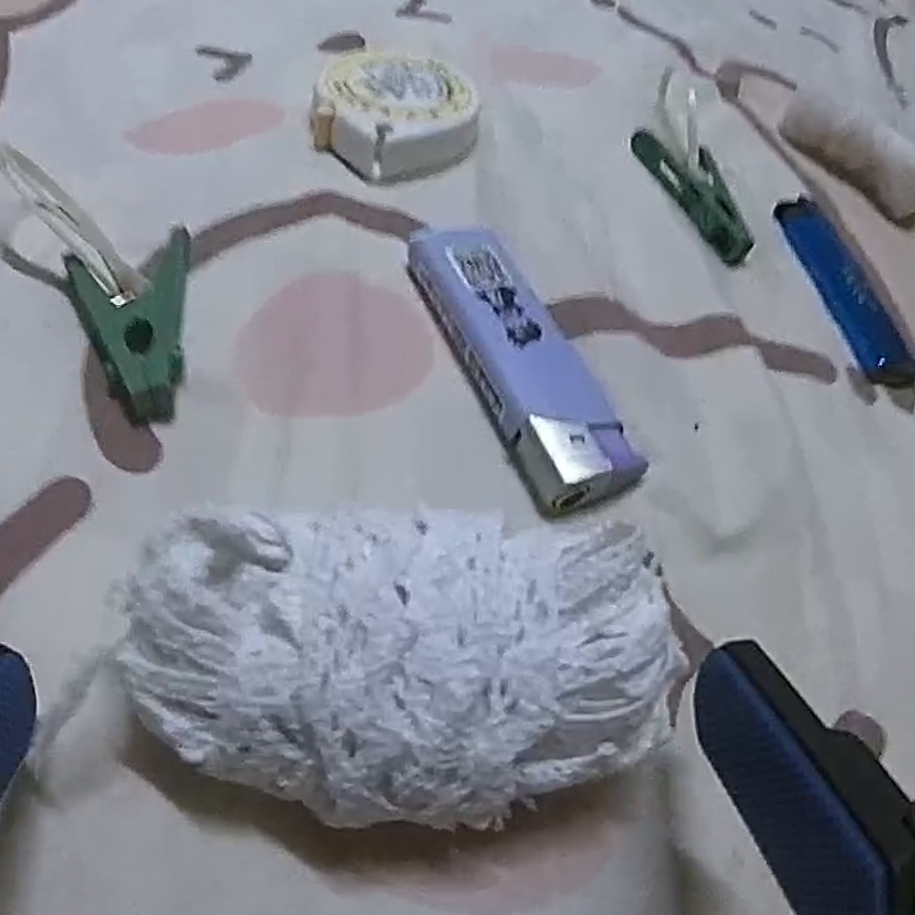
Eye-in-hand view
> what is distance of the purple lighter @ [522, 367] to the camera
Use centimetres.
16.6 cm.
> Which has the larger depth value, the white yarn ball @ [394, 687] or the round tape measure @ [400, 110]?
The round tape measure.
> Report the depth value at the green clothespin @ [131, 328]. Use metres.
0.165 m.
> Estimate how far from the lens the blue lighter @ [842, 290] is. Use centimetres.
21.7 cm.
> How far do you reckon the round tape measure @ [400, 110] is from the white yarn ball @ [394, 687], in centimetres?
17.5 cm.
